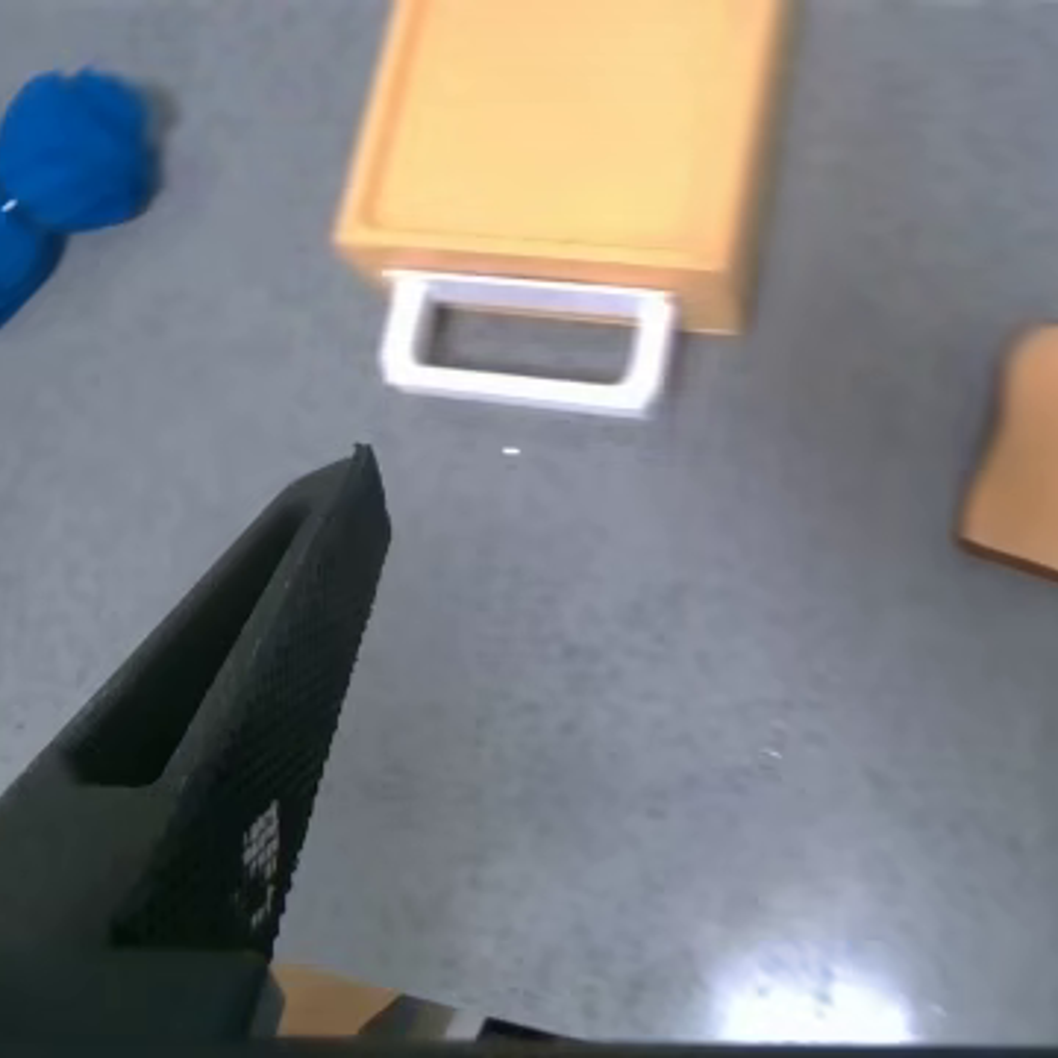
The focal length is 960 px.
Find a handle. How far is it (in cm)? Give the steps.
Position in the image: (424, 292)
Edges: (385, 328), (669, 356)
Span in pixels = sqrt((669 - 385)^2 + (356 - 328)^2) = 285 px
Physical span: about 14.9 cm
Distance = focal length * physical span / span in pixels = 960 * 14.9 / 285 = 50.2 cm
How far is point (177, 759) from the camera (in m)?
0.08
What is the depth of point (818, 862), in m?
0.44
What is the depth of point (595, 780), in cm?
46.7
